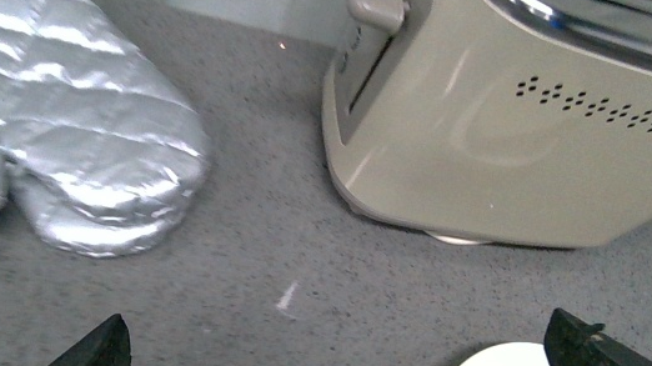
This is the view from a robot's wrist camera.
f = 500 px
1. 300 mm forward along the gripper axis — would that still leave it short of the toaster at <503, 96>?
no
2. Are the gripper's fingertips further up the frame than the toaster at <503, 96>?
no
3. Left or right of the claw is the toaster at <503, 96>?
right
